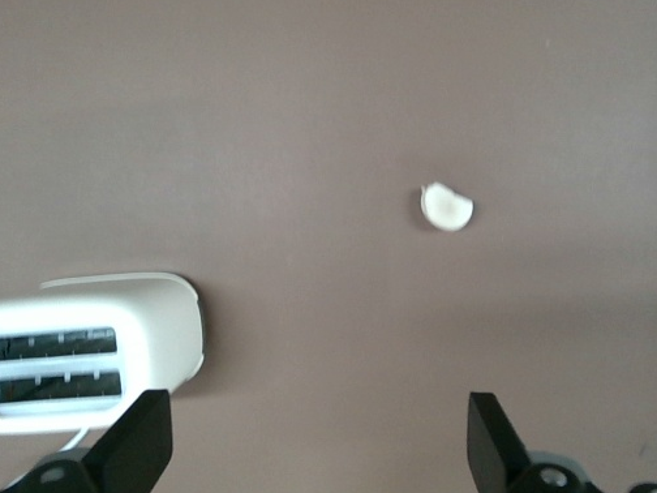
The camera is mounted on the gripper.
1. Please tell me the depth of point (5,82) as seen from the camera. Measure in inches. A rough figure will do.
Close to 25 in.
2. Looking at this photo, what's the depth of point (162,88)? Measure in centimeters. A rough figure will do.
62 cm or so.
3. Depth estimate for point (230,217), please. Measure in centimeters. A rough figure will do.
The camera is 63 cm from point (230,217).
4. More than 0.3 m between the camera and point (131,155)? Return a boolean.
True
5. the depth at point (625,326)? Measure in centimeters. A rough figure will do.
The camera is 60 cm from point (625,326).
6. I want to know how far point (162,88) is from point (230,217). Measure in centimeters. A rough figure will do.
~18 cm
